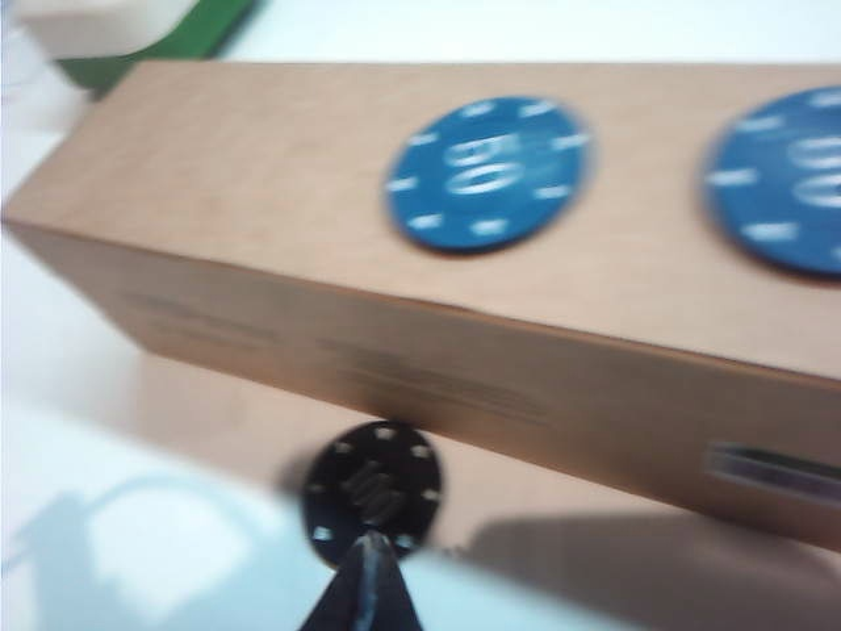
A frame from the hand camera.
(1) How far forward, along the gripper's axis, is the black chip from the tips of the jaws?
Solution: The forward distance from the fingertips along the gripper's pointing direction to the black chip is 1.9 inches.
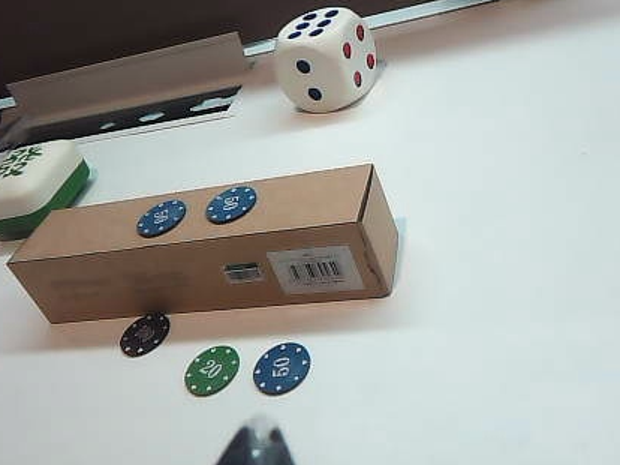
(2) How far forward, along the gripper's axis, is the blue chip seen at (x=282, y=366) from the tips of the jaws?
Solution: The forward distance from the fingertips along the gripper's pointing direction to the blue chip seen at (x=282, y=366) is 9.6 inches.
